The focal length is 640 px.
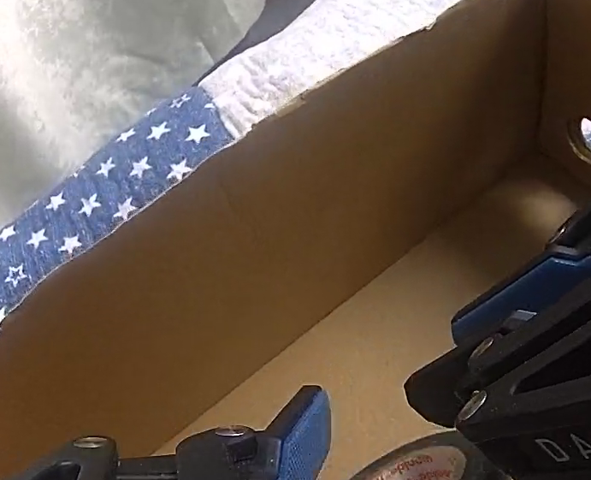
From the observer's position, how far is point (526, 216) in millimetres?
267

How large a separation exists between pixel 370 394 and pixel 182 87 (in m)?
0.91

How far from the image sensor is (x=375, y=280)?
0.28m

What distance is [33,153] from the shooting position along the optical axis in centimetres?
83.8

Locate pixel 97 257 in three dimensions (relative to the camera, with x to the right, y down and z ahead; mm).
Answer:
(-62, 5, 192)

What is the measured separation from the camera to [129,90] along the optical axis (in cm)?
100.0

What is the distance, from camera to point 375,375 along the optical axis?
9.85 inches

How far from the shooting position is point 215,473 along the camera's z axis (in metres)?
0.09

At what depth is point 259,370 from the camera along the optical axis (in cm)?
26.9

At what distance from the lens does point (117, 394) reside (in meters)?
0.23

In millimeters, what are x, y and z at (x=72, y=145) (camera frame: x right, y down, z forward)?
(-339, -139, 920)

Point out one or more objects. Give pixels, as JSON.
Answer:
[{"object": "open brown cardboard box", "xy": [286, 238]}]

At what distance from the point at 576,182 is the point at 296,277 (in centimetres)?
13.1

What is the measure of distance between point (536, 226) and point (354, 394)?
10.6 cm
